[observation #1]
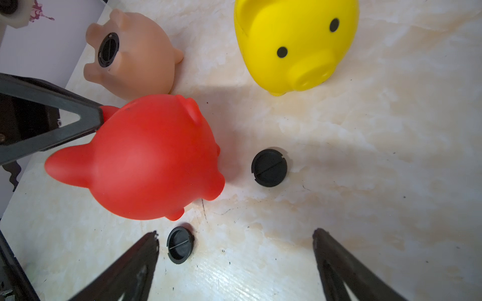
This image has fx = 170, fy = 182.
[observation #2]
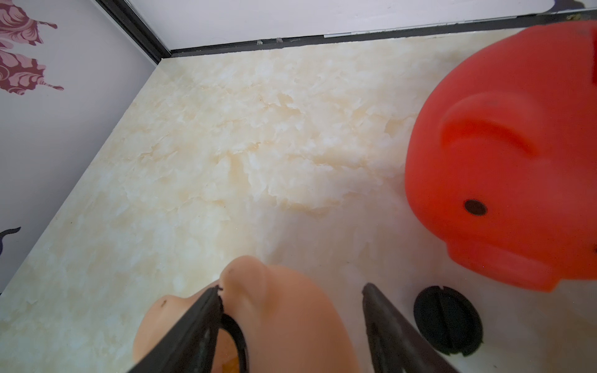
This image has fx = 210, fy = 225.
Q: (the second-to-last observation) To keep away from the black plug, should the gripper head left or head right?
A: right
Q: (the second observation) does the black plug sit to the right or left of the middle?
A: right
